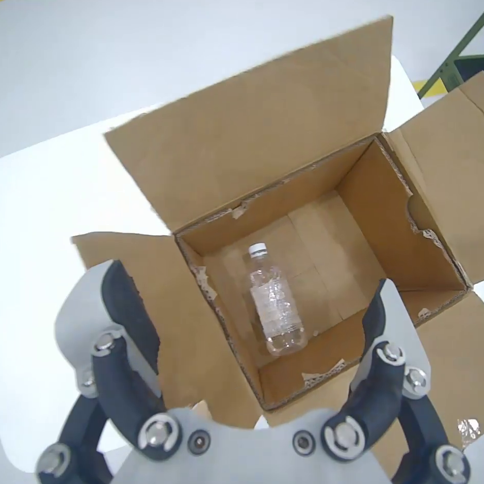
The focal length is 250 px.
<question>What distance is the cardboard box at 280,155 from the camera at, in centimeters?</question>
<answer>approximately 27.6 centimeters</answer>
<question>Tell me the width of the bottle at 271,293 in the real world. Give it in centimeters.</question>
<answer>approximately 6.0 centimeters</answer>
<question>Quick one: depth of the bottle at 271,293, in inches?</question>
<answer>approximately 15.5 inches</answer>
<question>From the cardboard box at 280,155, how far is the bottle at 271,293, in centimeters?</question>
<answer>approximately 20.5 centimeters</answer>
